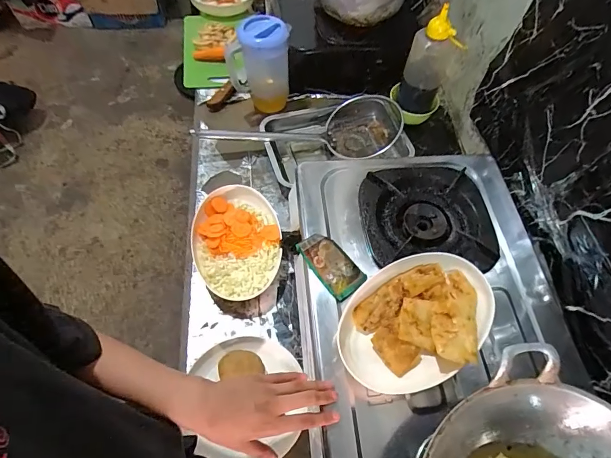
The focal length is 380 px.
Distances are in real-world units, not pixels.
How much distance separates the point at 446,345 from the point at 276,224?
1.224 ft

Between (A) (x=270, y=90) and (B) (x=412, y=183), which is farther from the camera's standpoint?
(A) (x=270, y=90)

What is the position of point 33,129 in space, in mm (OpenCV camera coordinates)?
(-1360, -495, 1949)

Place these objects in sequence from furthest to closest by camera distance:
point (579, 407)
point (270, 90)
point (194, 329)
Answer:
point (270, 90), point (194, 329), point (579, 407)

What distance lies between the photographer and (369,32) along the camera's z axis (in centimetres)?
88.9

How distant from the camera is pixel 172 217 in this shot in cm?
181.8

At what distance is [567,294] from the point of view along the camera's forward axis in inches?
22.70

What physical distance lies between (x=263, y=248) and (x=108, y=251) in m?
1.266

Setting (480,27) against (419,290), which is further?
(480,27)

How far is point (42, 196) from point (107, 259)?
0.500 meters

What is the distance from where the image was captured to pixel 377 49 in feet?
2.983

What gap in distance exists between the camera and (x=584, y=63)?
540mm

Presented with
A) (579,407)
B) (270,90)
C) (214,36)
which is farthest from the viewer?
(214,36)

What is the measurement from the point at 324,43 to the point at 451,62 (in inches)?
11.95

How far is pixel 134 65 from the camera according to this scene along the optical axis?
251.0cm

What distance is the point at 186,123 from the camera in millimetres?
2113

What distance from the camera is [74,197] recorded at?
1834mm

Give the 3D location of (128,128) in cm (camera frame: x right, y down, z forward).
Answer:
(-92.7, -52.2, 203.2)

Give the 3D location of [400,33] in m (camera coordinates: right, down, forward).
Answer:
(0.225, -0.459, 0.899)

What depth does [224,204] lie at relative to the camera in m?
0.750

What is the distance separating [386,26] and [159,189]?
1322 millimetres

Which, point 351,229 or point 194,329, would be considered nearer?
point 194,329

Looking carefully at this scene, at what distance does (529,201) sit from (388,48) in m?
0.500
